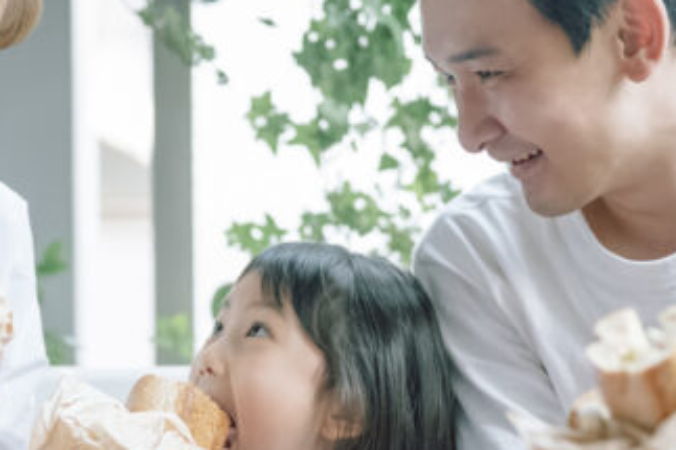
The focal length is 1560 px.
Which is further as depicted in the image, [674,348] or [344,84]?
[344,84]

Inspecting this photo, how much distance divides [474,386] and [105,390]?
615mm

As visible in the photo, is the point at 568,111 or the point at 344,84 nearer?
the point at 568,111

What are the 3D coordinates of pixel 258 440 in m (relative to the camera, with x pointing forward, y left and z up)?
(1.74, 0.09, -0.24)

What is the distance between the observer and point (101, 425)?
1.40 metres

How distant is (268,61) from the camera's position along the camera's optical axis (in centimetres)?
302

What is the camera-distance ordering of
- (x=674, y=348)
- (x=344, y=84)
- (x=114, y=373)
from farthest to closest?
(x=344, y=84) → (x=114, y=373) → (x=674, y=348)

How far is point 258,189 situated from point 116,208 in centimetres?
41

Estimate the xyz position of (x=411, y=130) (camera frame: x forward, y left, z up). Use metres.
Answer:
(2.83, -0.13, 0.17)

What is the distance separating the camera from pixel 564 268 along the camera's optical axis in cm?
172

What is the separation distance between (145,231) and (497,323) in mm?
1612

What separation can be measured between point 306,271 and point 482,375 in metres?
0.24

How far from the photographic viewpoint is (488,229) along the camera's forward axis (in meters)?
1.77

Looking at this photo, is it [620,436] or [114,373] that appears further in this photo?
[114,373]

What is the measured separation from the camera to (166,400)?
158 centimetres

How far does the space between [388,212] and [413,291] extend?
3.32 ft

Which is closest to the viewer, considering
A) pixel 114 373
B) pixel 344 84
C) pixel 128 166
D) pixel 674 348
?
pixel 674 348

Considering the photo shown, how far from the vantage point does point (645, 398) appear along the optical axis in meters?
0.95

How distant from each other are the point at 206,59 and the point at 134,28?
0.39 meters

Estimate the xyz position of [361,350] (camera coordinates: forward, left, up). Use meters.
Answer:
(1.77, -0.03, -0.14)

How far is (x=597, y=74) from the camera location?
162 centimetres

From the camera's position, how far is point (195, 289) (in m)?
3.01

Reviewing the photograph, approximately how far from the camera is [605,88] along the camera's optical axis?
163 centimetres
